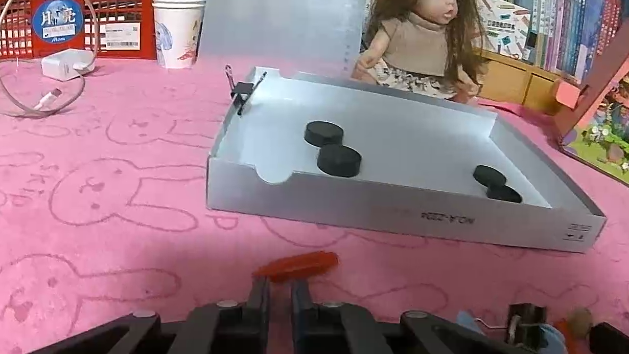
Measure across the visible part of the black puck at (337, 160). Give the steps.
Physical size: about 3.2 cm
Endpoints: (318, 157), (360, 164)
Size in pixels = sqrt((360 - 318)^2 + (164 - 157)^2) = 43 px
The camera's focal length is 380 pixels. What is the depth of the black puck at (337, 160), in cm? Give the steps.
Depth = focal length * physical size / size in pixels = 380 * 3.2 / 43 = 28.3 cm
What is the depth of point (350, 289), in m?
0.19
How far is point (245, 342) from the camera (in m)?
0.09
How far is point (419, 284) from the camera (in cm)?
19.6
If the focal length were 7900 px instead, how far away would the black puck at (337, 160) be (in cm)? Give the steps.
Depth = focal length * physical size / size in pixels = 7900 * 3.2 / 43 = 587.9 cm
